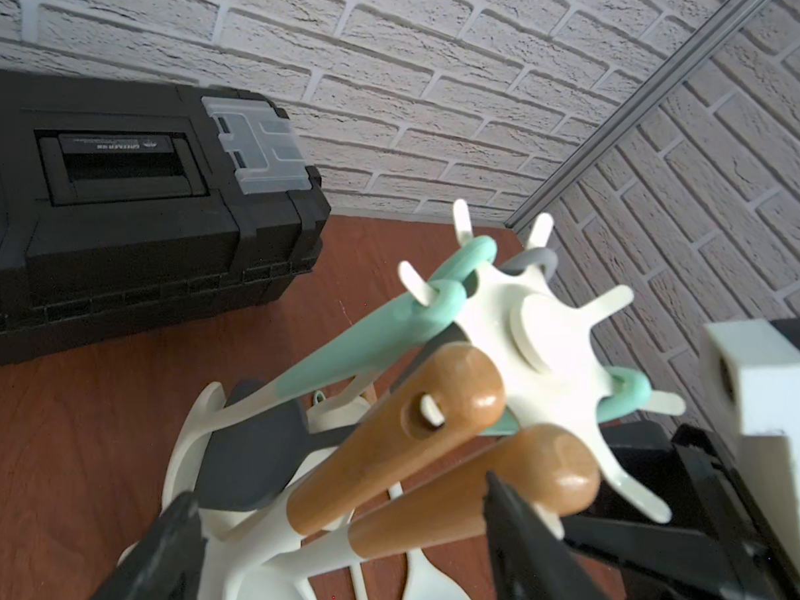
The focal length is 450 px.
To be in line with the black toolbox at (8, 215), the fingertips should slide 25 cm left.
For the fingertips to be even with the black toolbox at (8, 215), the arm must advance 24 cm.
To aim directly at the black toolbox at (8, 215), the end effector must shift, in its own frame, down.
